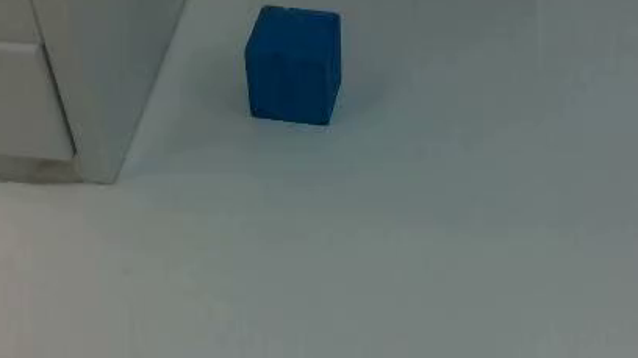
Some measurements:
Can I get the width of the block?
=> 58 mm
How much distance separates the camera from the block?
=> 570 mm
